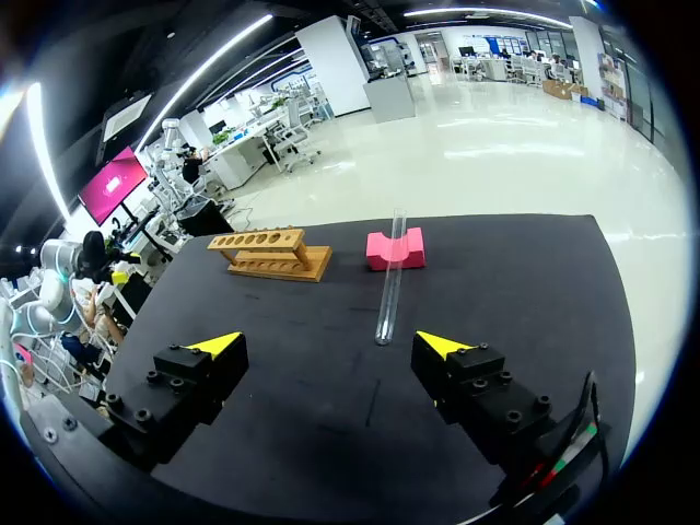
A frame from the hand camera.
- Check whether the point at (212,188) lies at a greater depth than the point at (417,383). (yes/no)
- yes
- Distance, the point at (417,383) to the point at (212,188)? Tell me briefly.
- Best guess: 450 centimetres.
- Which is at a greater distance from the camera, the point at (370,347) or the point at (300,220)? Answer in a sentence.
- It's the point at (300,220).
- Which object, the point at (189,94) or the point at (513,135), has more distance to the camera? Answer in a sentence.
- The point at (189,94) lies farther out.
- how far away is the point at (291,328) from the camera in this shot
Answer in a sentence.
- It's roughly 32 centimetres from the lens.
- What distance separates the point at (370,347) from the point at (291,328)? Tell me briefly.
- Estimated: 12 centimetres.
